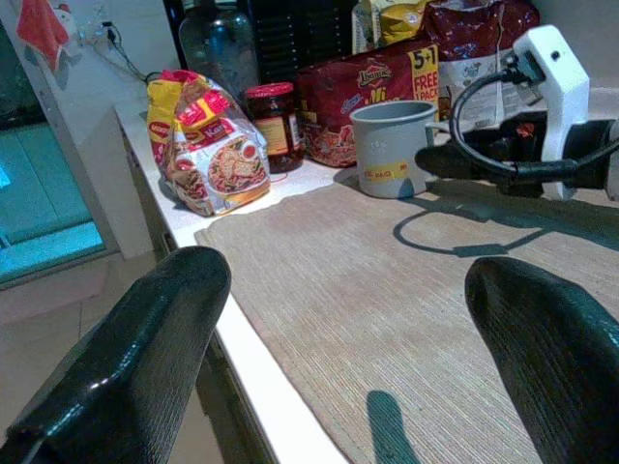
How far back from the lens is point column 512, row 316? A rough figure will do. 8 cm
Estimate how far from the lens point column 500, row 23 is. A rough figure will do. 51 cm
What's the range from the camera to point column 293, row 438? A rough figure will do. 18 cm
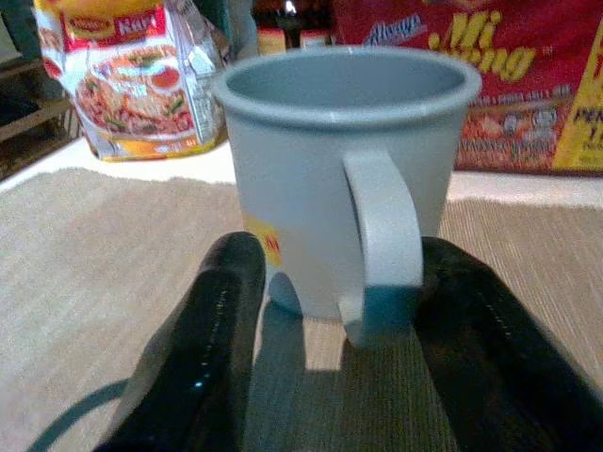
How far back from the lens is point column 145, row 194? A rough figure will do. 22 cm
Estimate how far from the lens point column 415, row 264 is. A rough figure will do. 7 cm
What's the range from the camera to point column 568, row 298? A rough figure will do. 14 cm
